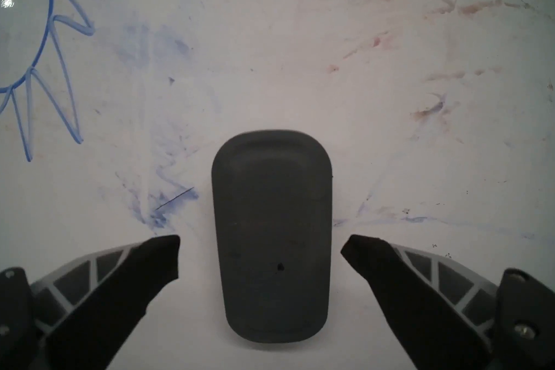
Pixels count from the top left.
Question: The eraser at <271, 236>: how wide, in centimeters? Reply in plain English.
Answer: The eraser at <271, 236> has a width of 5.9 cm.

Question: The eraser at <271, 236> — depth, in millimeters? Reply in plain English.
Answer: The camera is separated from the eraser at <271, 236> by 132 mm.

